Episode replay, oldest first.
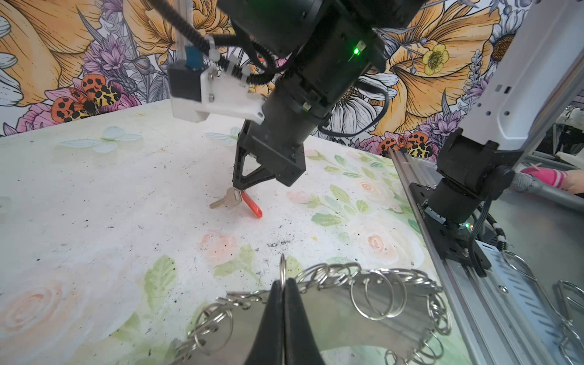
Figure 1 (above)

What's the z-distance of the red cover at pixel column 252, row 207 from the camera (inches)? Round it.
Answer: Estimated at 12 inches.
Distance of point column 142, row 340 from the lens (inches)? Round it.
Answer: It's roughly 6 inches from the lens.
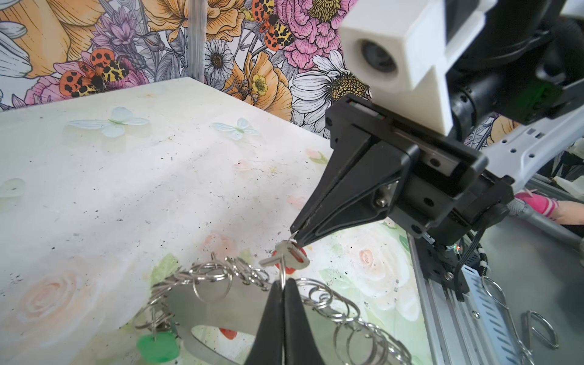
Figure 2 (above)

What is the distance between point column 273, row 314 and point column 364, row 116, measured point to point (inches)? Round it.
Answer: Around 5 inches, point to point.
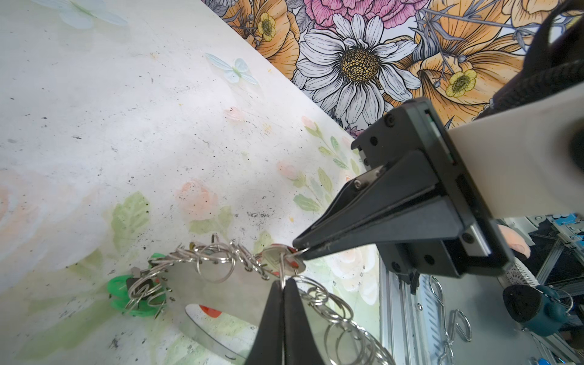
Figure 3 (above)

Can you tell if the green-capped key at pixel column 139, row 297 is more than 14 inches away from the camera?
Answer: nope
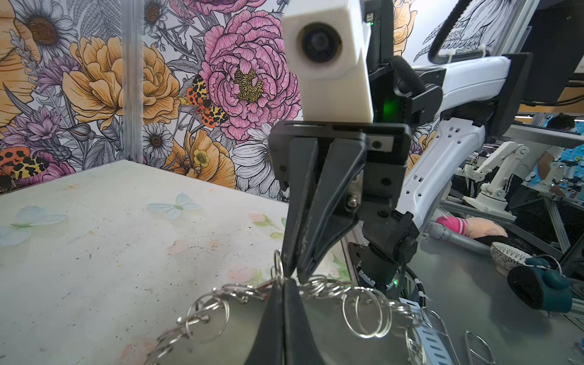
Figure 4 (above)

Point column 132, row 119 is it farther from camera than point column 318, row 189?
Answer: yep
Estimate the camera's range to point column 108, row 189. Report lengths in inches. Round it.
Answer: I'd say 20 inches.
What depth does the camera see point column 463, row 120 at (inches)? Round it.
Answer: It's 14 inches away.
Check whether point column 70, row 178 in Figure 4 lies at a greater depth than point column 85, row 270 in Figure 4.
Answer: yep
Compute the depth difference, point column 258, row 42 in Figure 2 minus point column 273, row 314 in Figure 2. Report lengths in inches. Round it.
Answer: by 22 inches
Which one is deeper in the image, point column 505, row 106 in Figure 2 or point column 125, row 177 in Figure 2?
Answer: It's point column 125, row 177 in Figure 2.
